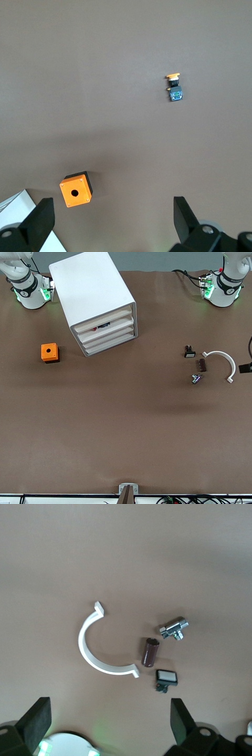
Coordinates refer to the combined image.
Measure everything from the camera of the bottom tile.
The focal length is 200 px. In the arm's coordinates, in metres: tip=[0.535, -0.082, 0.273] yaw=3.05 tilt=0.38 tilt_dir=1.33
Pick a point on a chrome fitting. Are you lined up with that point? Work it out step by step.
Chrome fitting: pixel (174, 628)
Going straight down, the gripper lands at: (125, 600)
Error right in the picture ~ 0.099 m
Error up in the picture ~ -0.054 m
Picture right, in the arm's axes = (cos(yaw), sin(yaw)) = (cos(3.05), sin(3.05)) = (-0.996, 0.091)
Picture up, in the arm's axes = (-sin(yaw), cos(yaw)) = (-0.091, -0.996)
Move = error right * picture right + error up * picture up = 0.099 * (-0.996, 0.091) + (-0.054) * (-0.091, -0.996) = (-0.094, 0.063) m
Target = tip + move = (0.535, -0.082) + (-0.094, 0.063) = (0.441, -0.019) m
Length of the move = sqrt((-0.094)**2 + 0.063**2) = 0.113 m
Lined up (within 0.02 m)? 0.113 >= 0.02, so no
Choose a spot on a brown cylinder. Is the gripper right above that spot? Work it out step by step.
Brown cylinder: pixel (150, 651)
Going straight down, the gripper lands at: (125, 600)
Error right in the picture ~ 0.053 m
Error up in the picture ~ -0.109 m
Picture right, in the arm's axes = (cos(yaw), sin(yaw)) = (cos(3.05), sin(3.05)) = (-0.996, 0.091)
Picture up, in the arm's axes = (-sin(yaw), cos(yaw)) = (-0.091, -0.996)
Move = error right * picture right + error up * picture up = 0.053 * (-0.996, 0.091) + (-0.109) * (-0.091, -0.996) = (-0.043, 0.113) m
Target = tip + move = (0.535, -0.082) + (-0.043, 0.113) = (0.492, 0.031) m
Length of the move = sqrt((-0.043)**2 + 0.113**2) = 0.121 m
Lined up (within 0.02 m)? 0.121 >= 0.02, so no
